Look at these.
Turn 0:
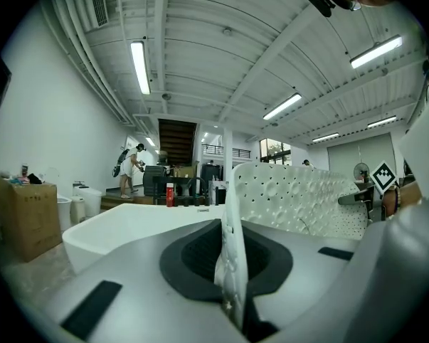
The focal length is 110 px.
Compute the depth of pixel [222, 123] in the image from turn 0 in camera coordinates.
approximately 11.0 ft

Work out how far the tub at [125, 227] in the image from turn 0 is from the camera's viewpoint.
approximately 1.4 ft

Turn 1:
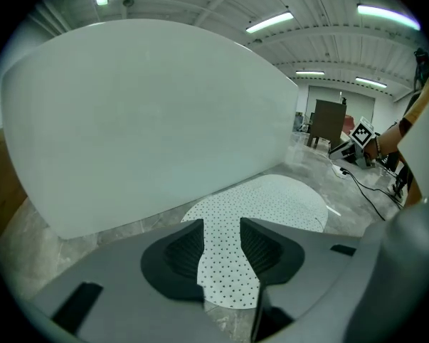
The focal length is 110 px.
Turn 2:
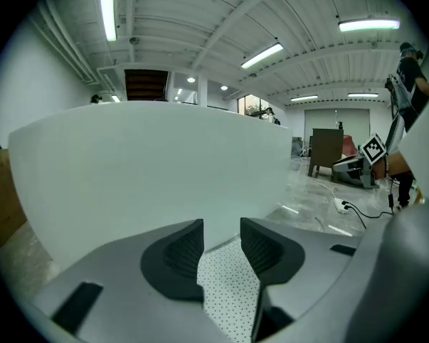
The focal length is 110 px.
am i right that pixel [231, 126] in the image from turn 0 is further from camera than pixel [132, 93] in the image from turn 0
yes

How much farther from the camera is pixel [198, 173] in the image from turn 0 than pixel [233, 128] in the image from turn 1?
9.2 ft

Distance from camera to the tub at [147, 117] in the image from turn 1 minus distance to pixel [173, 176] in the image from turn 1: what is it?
approximately -0.4 ft

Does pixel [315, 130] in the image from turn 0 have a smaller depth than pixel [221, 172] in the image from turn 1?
no

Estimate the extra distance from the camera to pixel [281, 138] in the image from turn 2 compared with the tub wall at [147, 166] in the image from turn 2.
approximately 1.0 ft

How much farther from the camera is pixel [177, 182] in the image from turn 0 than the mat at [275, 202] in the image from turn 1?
6.5 ft

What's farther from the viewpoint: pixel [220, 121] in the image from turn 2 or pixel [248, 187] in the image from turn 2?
pixel [248, 187] in the image from turn 2

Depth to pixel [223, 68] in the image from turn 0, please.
approximately 5.0 ft

